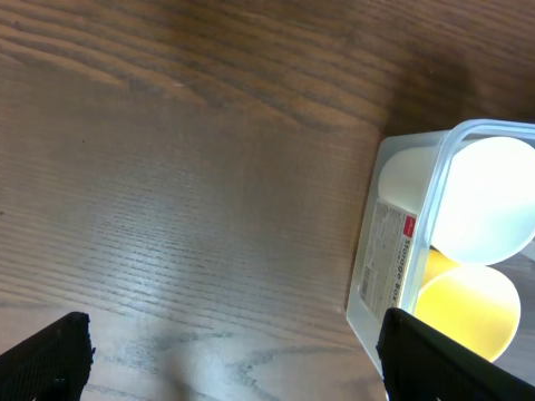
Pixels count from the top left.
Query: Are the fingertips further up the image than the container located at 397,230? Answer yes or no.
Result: No.
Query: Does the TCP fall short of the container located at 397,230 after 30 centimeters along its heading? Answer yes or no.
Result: no
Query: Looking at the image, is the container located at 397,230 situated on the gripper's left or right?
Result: I'd say right.
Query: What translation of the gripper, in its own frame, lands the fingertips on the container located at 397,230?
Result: You'd move 11.2 centimeters to the right, 4.9 centimeters down and 13.4 centimeters forward.
